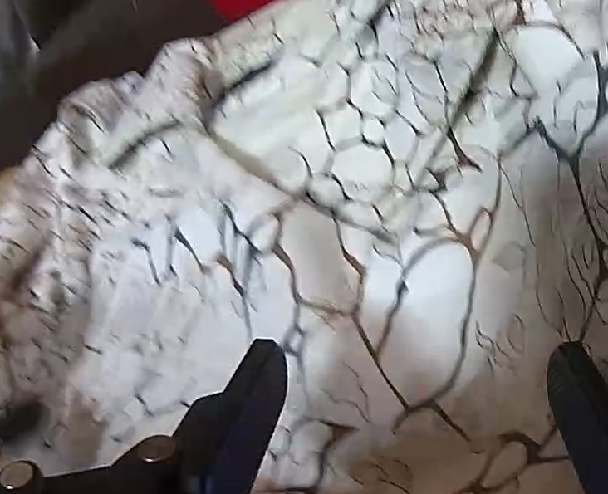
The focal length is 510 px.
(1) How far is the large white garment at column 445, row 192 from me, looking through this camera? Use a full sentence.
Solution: From the lens, the large white garment at column 445, row 192 is about 16.6 cm away.
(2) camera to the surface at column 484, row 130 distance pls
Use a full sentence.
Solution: The camera sees the surface at column 484, row 130 at a depth of 16.3 cm.
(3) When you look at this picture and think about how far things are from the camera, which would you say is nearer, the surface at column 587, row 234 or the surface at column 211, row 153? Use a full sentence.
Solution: Between the surface at column 211, row 153 and the surface at column 587, row 234, the nearer to the camera turns out to be the surface at column 587, row 234.
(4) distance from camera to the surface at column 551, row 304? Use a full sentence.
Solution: The surface at column 551, row 304 lies at roughly 12.4 cm from the camera.
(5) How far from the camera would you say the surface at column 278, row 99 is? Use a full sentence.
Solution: By my estimate, the surface at column 278, row 99 is 25.0 cm from the camera.
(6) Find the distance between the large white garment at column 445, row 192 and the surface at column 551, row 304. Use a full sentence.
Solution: The direct distance between the large white garment at column 445, row 192 and the surface at column 551, row 304 works out to 5.7 cm.
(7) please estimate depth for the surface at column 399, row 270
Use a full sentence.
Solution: The distance from the camera to the surface at column 399, row 270 is 16.4 cm.
